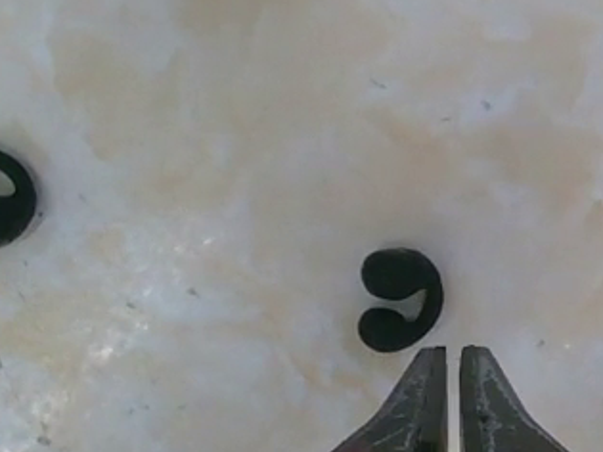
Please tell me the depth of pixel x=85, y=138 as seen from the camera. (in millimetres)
Approximately 223 mm
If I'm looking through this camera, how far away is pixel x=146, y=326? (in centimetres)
Approximately 22.1 cm
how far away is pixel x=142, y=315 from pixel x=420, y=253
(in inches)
Approximately 2.8 in
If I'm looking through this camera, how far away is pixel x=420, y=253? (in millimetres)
Approximately 220 mm
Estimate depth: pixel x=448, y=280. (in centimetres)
Approximately 22.0 cm
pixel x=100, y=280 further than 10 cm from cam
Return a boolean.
True
